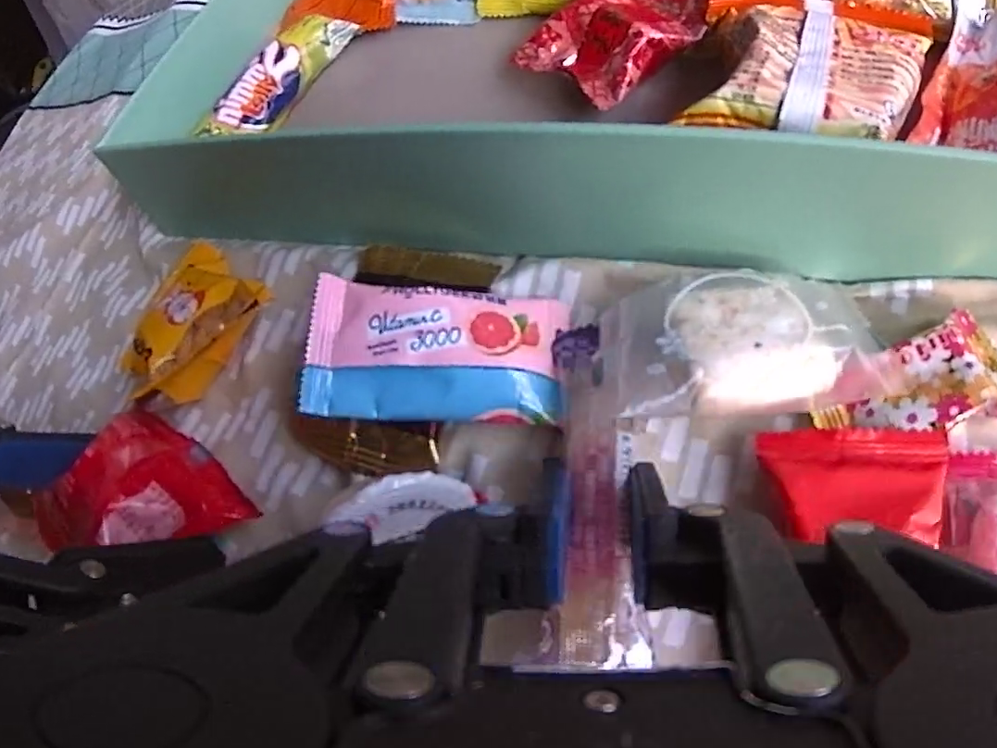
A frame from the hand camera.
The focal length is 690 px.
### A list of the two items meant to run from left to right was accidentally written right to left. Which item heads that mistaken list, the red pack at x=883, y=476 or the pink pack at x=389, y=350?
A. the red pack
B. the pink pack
A.

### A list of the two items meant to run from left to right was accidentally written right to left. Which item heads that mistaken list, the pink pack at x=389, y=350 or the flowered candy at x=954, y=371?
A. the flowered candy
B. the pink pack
A.

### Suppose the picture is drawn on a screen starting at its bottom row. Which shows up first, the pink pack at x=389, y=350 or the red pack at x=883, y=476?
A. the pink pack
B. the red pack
B.

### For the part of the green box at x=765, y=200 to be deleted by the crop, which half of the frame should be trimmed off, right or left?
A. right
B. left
A.

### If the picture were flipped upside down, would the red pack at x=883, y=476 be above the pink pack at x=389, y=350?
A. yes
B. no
A.

